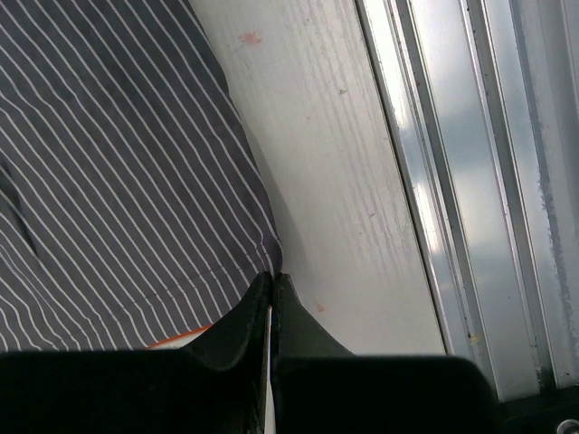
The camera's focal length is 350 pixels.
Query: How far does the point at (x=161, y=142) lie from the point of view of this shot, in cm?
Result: Approx. 16.3 centimeters
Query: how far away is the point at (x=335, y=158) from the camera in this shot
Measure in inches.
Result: Approx. 6.5 inches
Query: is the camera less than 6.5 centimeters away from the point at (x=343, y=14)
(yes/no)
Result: No
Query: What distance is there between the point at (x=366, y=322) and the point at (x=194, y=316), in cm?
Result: Approx. 8.8 centimeters
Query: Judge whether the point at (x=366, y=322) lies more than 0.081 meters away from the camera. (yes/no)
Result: Yes
